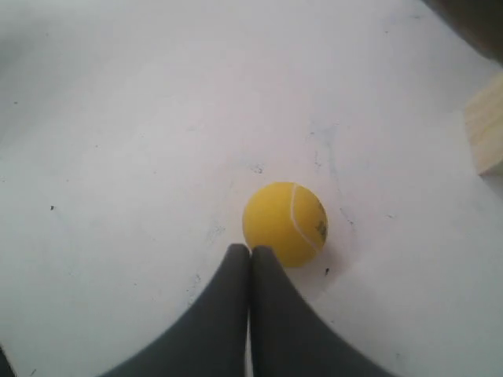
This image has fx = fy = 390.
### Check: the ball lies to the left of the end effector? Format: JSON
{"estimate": false}

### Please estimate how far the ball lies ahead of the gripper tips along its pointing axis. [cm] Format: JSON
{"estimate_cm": 12.2}

